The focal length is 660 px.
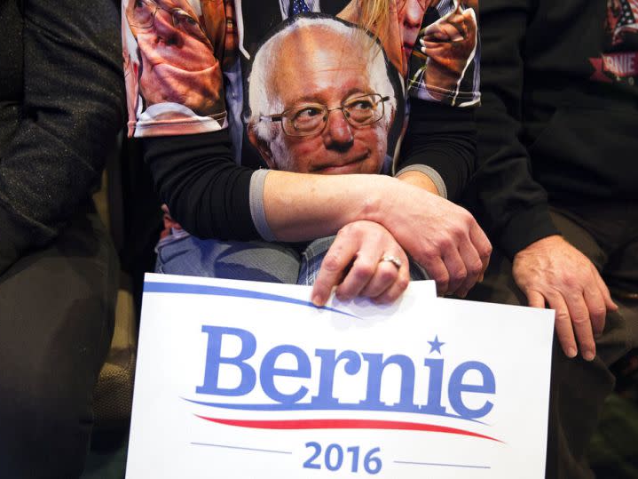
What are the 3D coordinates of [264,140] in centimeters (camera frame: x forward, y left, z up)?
(96, 8, 14)

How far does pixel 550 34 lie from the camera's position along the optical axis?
4.19ft

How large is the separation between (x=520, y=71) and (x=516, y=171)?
23 cm

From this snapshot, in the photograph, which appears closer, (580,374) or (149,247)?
(580,374)

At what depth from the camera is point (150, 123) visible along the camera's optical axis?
0.88 meters

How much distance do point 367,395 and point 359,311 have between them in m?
0.10

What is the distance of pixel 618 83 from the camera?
4.23 ft

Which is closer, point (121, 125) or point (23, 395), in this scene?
point (23, 395)

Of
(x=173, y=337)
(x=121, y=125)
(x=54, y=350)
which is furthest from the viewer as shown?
(x=121, y=125)

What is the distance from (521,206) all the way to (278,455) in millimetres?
645

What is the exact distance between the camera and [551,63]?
1.28m

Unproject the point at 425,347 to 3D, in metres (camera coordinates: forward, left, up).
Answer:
(0.76, -0.12, -0.13)

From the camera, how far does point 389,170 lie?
1.04 metres

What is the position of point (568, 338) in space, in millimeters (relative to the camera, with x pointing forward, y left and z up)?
(938, -358, -141)

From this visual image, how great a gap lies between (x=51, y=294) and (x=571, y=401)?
0.76 meters

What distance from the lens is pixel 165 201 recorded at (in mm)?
950

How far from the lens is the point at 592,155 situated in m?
1.26

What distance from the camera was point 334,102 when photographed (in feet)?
3.11

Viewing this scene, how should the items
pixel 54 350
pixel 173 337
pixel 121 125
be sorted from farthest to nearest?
1. pixel 121 125
2. pixel 54 350
3. pixel 173 337

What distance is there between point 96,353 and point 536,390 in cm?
60

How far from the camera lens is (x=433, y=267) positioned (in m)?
0.87

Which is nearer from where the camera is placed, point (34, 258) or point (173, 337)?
point (173, 337)

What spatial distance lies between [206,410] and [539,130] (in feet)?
2.97
